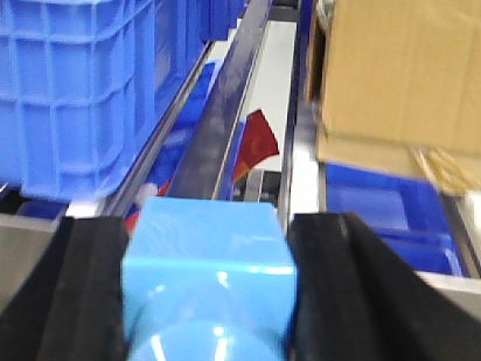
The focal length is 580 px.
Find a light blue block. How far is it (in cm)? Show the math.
Pixel: (203, 277)
Endpoints: (123, 296), (295, 298)
Span in the image = √((295 - 123)² + (298 - 296)²) = 172 px
Physical span ≈ 2.9 cm
Depth = focal length × physical span / span in the image = 580 × 2.9 / 172 = 9.8 cm
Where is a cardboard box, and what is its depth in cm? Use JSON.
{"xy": [452, 61], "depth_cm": 43.9}
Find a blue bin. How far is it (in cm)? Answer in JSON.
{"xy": [19, 26], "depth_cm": 38.3}
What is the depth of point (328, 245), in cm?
10.3
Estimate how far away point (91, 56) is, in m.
0.390
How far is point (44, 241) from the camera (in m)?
0.404
